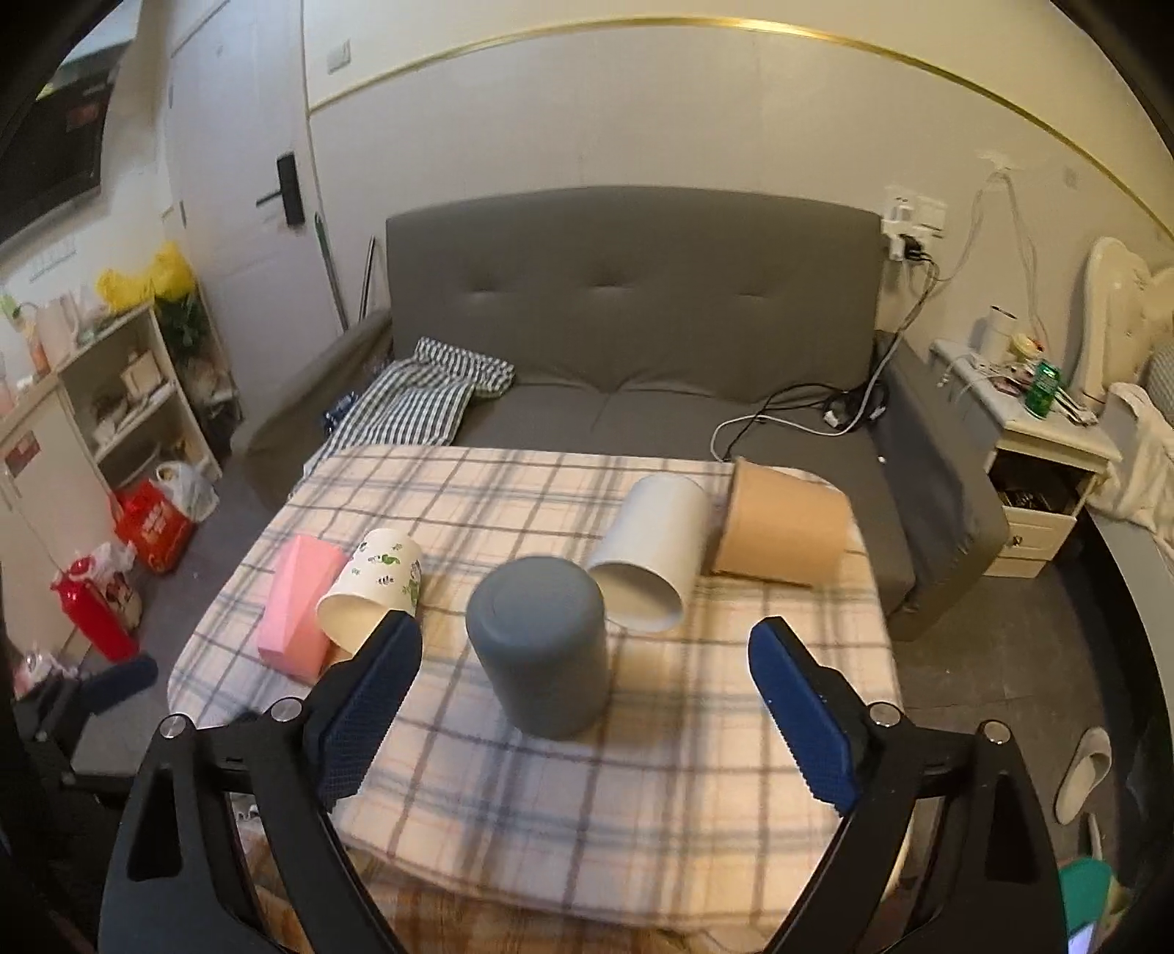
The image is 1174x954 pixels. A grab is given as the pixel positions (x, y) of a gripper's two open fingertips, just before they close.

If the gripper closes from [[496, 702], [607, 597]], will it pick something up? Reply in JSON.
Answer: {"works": true}

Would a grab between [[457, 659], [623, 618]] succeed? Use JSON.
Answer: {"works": true}

